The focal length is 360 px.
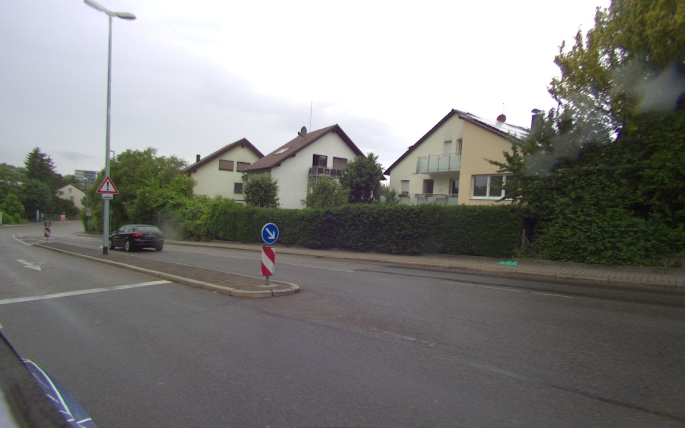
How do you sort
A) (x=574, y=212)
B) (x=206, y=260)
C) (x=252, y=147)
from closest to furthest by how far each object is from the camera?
1. (x=574, y=212)
2. (x=206, y=260)
3. (x=252, y=147)

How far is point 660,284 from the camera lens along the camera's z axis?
885cm

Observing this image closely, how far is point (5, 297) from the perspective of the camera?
7.30m

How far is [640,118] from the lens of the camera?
10.8 m

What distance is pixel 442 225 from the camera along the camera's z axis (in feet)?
48.2

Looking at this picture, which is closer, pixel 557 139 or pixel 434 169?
pixel 557 139

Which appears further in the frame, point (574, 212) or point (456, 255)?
point (456, 255)

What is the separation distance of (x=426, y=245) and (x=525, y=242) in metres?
3.78

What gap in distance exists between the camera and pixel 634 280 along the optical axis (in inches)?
370

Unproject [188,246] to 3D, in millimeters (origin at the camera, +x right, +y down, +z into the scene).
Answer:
(-10695, 2373, 25564)

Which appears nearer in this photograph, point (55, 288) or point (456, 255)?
point (55, 288)

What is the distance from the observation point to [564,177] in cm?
1185

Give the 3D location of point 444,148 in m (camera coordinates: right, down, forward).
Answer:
(8.11, -4.74, 26.93)

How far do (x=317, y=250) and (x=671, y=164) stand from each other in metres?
14.5

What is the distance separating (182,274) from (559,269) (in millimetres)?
11414

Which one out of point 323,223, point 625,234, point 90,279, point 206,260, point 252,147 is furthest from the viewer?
point 252,147

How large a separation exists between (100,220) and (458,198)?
4614cm

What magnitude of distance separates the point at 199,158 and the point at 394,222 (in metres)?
43.0

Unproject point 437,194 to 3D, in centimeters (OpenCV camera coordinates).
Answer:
(769, -137, 2722)

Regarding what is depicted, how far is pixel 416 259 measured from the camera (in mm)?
14730

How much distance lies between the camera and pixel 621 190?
10.9 meters

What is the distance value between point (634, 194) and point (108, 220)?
50709mm

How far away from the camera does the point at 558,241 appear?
39.2ft
